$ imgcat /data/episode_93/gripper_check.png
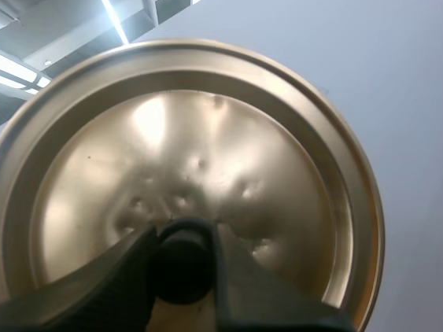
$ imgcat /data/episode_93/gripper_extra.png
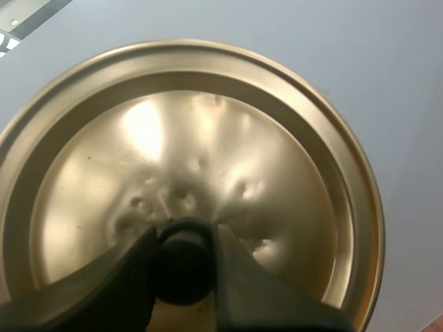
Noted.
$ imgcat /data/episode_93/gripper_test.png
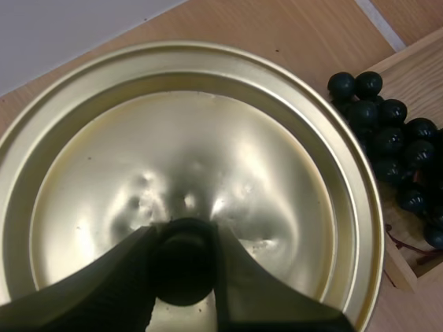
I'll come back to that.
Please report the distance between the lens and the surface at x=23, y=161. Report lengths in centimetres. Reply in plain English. Roughly 13.6 cm.
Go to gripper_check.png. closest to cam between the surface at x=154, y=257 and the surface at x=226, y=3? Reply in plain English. That would be the surface at x=154, y=257.
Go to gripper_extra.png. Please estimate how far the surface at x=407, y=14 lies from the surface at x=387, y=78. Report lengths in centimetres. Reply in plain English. The distance is about 9.1 cm.
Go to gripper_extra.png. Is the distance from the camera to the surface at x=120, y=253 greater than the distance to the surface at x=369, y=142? No
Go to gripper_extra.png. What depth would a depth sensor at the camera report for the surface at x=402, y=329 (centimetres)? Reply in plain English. The surface at x=402, y=329 sits about 57.4 cm away.
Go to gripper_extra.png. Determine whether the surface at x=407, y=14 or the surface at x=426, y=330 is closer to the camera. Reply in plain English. The surface at x=407, y=14 is nearer the lens.
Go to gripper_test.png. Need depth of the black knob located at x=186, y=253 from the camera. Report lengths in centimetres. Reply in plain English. 11.2 cm, roughly.
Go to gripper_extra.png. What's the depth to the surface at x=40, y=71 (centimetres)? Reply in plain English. The surface at x=40, y=71 sits about 37.0 cm away.
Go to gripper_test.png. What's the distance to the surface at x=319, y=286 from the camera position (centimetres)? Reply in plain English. That's 14.5 cm.
